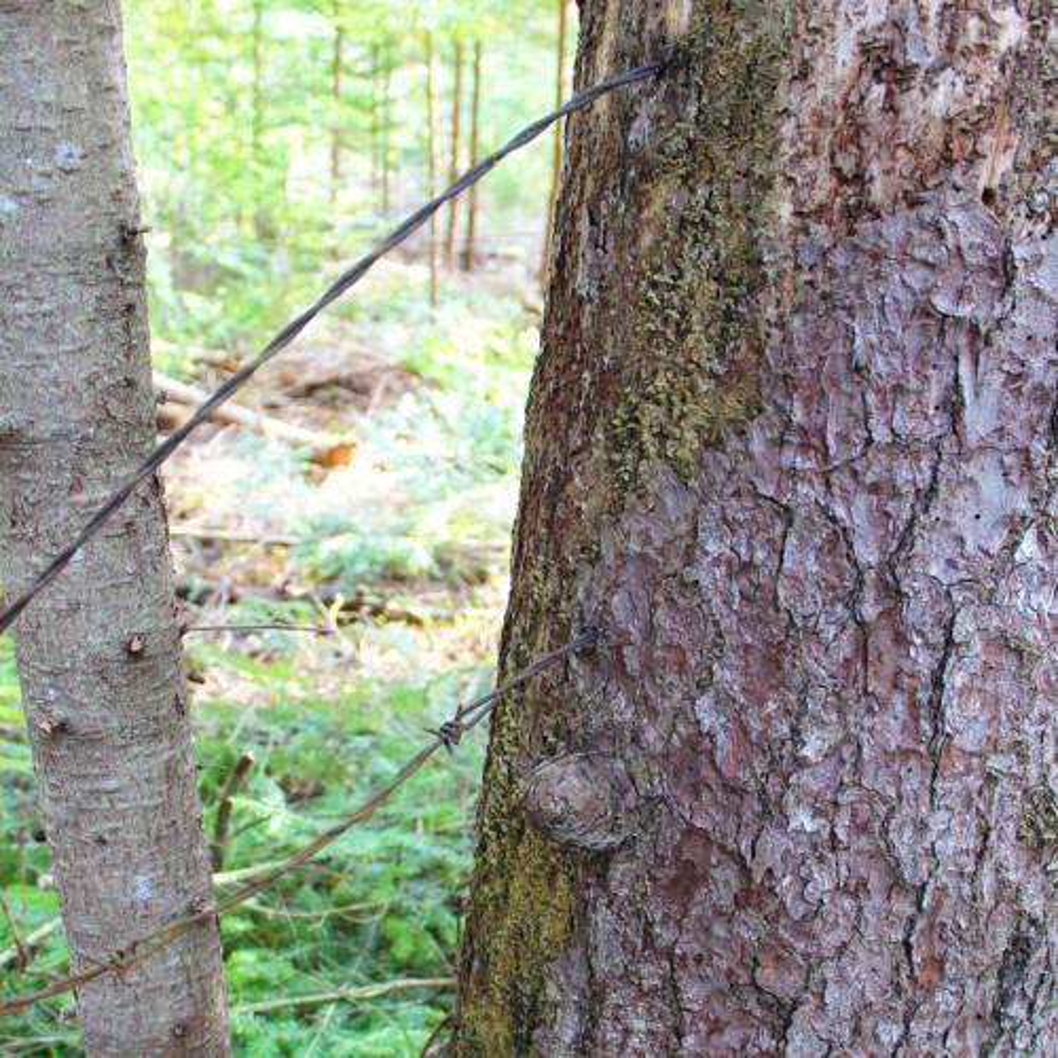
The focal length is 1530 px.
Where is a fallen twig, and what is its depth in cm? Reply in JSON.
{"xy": [345, 995], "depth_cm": 195.6}
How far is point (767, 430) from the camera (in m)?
1.258
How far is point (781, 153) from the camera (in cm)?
122.9
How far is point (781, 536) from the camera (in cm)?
126.3
